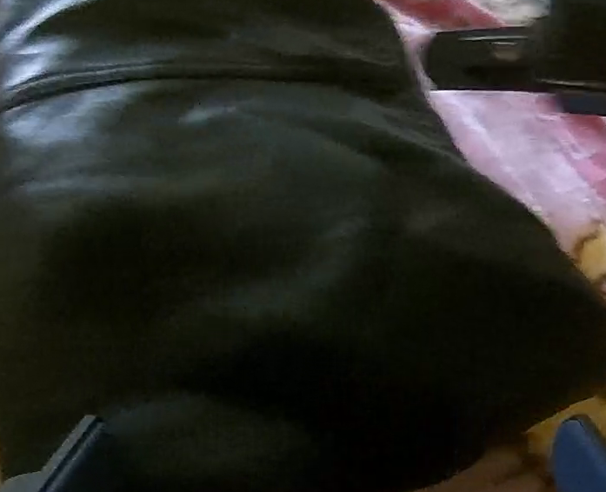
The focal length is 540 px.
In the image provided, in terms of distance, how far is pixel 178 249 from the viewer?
13.8 cm

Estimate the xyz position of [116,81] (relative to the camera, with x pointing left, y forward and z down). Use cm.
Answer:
(6.6, 17.6, -5.9)

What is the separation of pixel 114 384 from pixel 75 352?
1.4 centimetres

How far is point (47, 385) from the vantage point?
0.121 metres

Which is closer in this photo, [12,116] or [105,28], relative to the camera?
[12,116]

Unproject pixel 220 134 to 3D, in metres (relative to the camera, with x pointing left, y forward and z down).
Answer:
(0.026, 0.165, -0.035)

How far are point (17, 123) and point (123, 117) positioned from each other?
0.134 feet

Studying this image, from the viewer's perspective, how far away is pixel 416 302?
0.461 ft

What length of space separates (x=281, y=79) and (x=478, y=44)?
0.088 meters

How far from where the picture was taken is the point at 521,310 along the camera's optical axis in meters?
0.144

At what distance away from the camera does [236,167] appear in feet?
0.516

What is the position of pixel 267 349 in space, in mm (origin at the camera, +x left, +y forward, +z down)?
(9, 130, 25)

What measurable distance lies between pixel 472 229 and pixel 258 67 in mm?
104

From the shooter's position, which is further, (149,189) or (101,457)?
(149,189)

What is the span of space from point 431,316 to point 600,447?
61mm

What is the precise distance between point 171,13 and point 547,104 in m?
0.333

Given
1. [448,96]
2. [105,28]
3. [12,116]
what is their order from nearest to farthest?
[12,116] → [105,28] → [448,96]

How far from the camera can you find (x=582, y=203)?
0.336 m

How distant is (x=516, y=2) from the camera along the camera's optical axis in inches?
23.48

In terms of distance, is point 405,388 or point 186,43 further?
point 186,43

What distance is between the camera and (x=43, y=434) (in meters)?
0.115

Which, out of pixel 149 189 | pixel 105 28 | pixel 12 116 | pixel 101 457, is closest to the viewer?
pixel 101 457

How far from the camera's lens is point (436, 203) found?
16.0 centimetres
